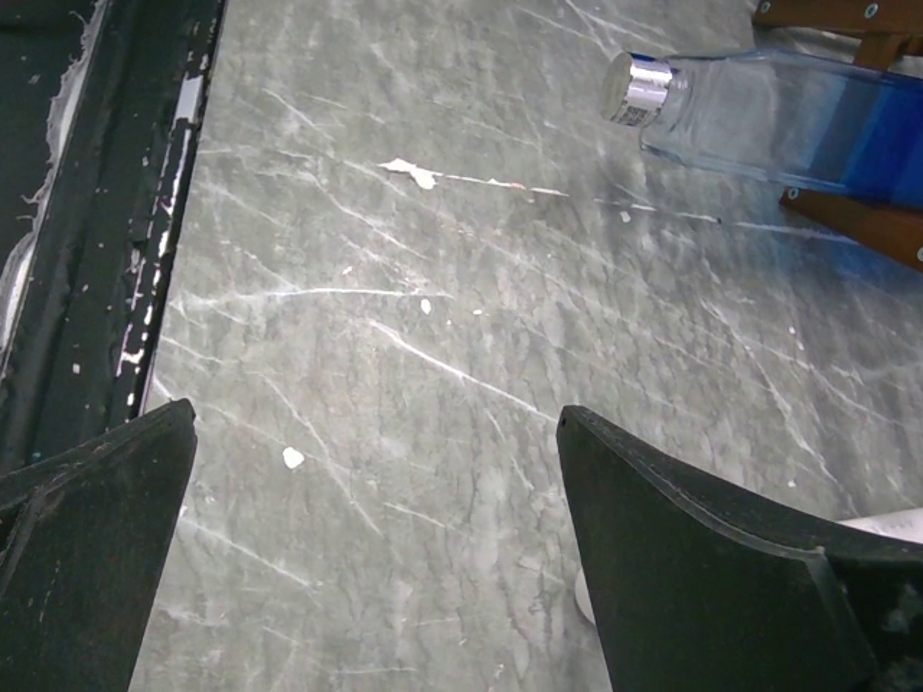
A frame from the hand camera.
### Suppose a robot labels objects in order along a horizontal pass, and the silver cap at x=638, y=80 gets a later label than the bottle at x=778, y=116. Did it start at the left or right?
[a] right
[b] left
[a] right

### Sliding the silver cap at x=638, y=80 away from the bottle at x=778, y=116? Push it right or left, as the camera sees it?
[a] right
[b] left
[b] left

